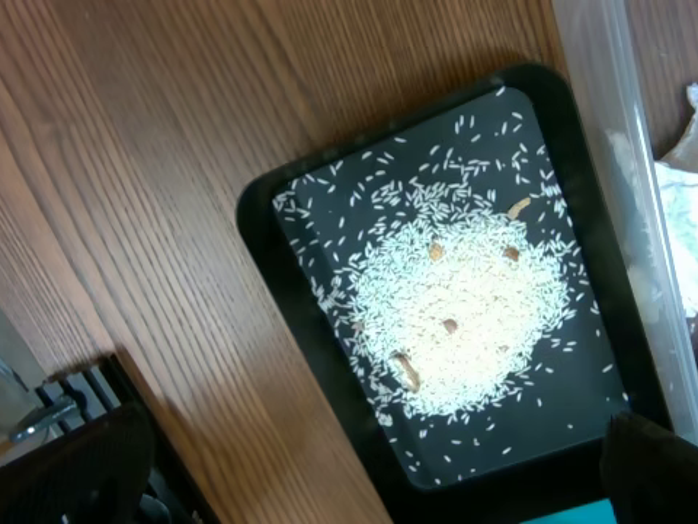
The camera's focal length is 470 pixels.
Comparing how far the point at x=566, y=102 and the point at x=544, y=248 are from the camera, the farther is the point at x=544, y=248.
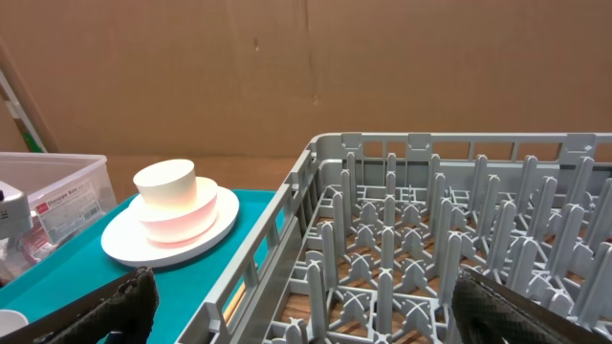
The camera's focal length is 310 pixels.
Comparing how far the point at x=390, y=47 and the point at x=403, y=239 are from the camera, the farther is the point at x=390, y=47.
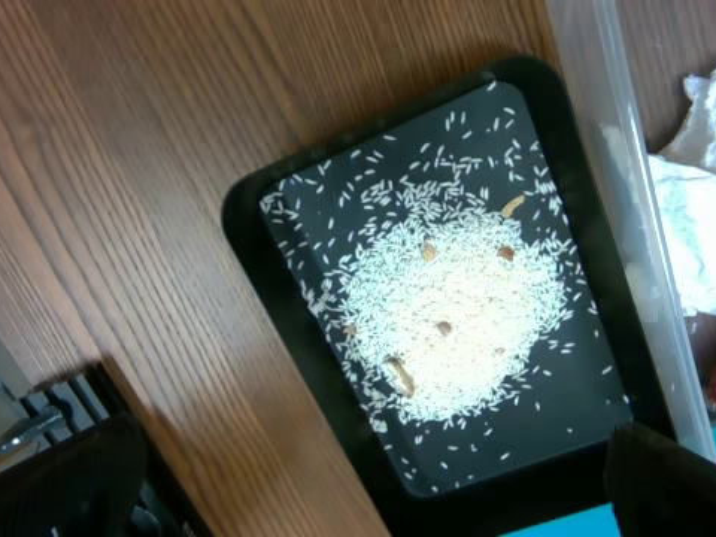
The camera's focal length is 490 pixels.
Comparing how far the point at x=607, y=158 and the point at x=640, y=399 are from the camera, the farther is the point at x=640, y=399.
